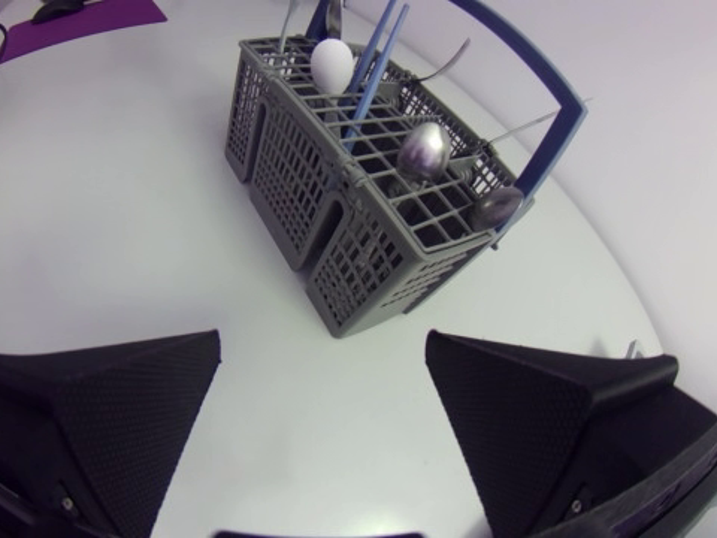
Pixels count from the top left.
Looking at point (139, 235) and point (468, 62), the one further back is point (468, 62).
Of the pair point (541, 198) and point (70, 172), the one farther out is point (541, 198).
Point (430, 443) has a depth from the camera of 22.9 centimetres.
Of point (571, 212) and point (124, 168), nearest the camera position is point (124, 168).
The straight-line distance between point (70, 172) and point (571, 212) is 75.5 centimetres.
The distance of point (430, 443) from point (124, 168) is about 34.7 centimetres.
